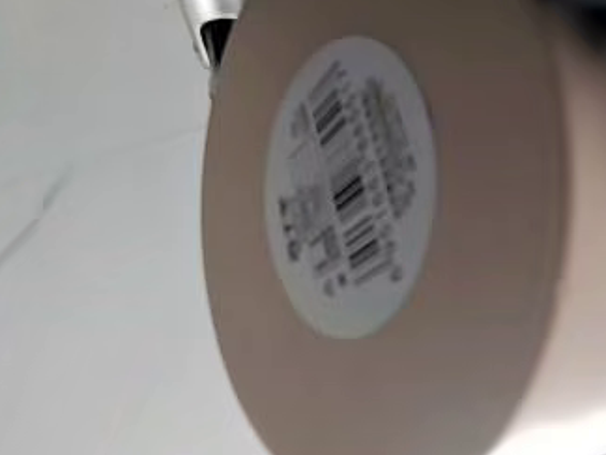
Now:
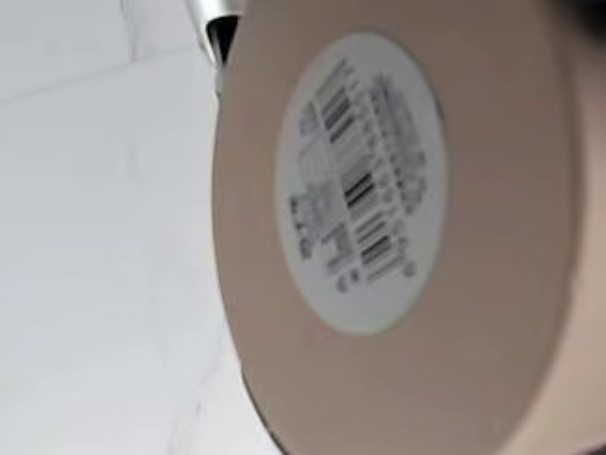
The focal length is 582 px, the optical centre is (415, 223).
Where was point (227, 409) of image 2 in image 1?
hidden
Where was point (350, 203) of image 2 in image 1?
moved
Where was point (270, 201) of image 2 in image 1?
moved
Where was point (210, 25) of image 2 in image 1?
on the gripper
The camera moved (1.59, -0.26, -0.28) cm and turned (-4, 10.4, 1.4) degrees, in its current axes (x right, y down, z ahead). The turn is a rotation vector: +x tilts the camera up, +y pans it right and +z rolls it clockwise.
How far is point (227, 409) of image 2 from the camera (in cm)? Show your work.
Same point in image 1: hidden, so can't triangulate
Estimated depth: about 74.5 cm
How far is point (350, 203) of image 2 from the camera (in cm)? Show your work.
Same point in image 1: it moved, so can't triangulate
Estimated depth: about 7.9 cm
